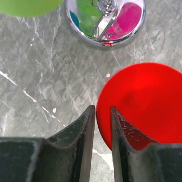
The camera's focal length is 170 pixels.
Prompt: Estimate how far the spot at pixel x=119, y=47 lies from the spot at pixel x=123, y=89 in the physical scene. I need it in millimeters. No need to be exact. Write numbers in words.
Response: One hundred fifty-nine millimetres

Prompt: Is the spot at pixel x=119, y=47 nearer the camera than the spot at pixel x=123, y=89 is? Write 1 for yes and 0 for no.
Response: 0

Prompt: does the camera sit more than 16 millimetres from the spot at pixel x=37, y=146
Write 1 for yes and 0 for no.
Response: 1

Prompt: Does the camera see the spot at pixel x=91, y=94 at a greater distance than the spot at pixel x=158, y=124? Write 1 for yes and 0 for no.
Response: 1

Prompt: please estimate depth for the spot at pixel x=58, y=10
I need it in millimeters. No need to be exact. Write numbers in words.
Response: Three hundred four millimetres

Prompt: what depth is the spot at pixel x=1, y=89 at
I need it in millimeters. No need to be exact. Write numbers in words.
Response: Two hundred ninety-four millimetres

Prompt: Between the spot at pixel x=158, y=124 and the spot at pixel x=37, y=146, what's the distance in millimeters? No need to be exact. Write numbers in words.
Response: One hundred fifty millimetres

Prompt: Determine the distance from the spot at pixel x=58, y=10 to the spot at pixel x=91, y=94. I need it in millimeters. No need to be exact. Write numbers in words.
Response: One hundred sixty-three millimetres

